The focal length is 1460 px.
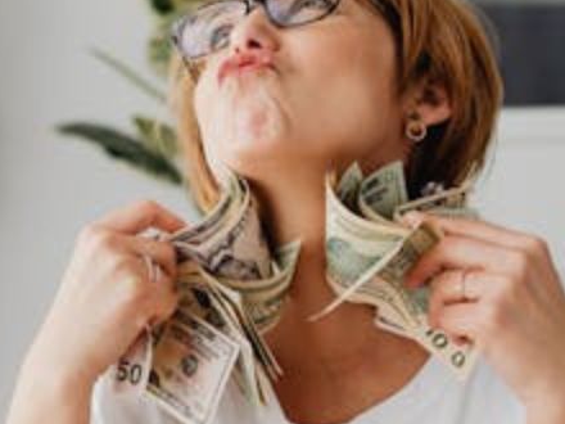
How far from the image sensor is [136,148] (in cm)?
278

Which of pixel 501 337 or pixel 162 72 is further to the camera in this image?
pixel 162 72

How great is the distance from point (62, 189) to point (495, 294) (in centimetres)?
195

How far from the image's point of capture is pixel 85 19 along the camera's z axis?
9.99ft

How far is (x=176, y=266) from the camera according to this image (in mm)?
1320

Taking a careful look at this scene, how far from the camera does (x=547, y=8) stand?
9.49 feet

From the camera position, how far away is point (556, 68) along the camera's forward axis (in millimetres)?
2902

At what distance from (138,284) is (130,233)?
84mm

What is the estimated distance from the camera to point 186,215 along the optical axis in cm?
308

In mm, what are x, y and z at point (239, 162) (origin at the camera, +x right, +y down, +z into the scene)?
(-39, -44, 1326)

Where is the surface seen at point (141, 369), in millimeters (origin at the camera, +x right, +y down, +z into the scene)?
(-126, 142, 1319)

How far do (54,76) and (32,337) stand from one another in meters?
0.55

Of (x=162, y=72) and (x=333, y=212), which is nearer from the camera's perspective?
(x=333, y=212)

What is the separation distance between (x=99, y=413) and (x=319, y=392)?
0.22 meters

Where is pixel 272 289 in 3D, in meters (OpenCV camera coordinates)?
(-0.01, 0.07, 1.34)

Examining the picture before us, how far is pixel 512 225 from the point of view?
9.30ft

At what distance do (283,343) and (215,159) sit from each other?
9.0 inches

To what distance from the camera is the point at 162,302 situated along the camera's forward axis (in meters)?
1.29

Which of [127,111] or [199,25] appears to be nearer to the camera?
[199,25]

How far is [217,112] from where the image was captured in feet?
4.34

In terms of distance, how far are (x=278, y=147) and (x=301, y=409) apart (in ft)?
0.97
